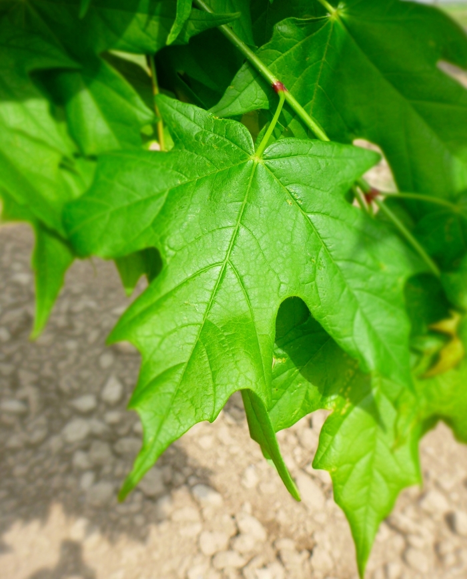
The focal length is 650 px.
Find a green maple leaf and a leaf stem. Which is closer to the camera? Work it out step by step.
Green maple leaf: pixel (239, 265), depth ≈ 20.4 cm
Leaf stem: pixel (155, 105), depth ≈ 23.0 cm
Comparison: 20.4 < 23.0
Closer to the camera: green maple leaf
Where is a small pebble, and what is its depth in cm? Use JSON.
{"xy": [228, 560], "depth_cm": 42.1}
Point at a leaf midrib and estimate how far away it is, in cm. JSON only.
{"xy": [207, 310], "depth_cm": 20.0}
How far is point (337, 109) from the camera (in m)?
0.217
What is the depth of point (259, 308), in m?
0.204
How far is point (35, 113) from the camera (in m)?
0.207
